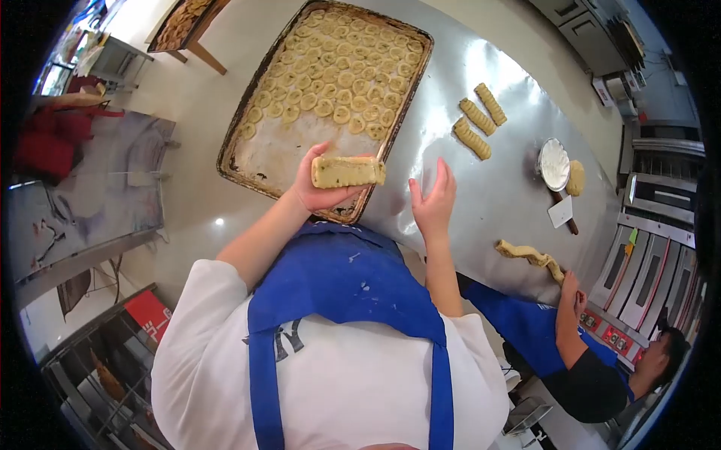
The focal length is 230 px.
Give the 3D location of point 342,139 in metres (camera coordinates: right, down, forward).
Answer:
(-0.046, -0.208, 0.548)

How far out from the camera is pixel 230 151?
0.517 meters

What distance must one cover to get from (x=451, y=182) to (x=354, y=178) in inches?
7.63

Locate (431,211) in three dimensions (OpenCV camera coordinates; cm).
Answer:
(13.3, -2.0, 41.7)

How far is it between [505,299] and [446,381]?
64.8cm

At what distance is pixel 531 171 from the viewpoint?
25.33 inches

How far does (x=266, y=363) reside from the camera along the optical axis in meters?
0.158

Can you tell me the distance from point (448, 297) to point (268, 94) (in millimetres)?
649

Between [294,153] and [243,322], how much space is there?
446mm

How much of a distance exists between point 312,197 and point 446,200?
0.818 ft

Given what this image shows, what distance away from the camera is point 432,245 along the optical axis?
16.59 inches

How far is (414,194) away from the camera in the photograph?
433mm

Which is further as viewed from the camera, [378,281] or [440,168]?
[440,168]

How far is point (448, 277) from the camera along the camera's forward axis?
41.9 centimetres

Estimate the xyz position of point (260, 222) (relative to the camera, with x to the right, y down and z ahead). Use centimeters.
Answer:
(-16.6, 0.0, 35.6)

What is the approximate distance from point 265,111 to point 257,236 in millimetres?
372

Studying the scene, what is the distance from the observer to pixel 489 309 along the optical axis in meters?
0.685

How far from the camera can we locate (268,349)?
0.557 feet

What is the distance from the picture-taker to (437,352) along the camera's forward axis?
0.689 ft
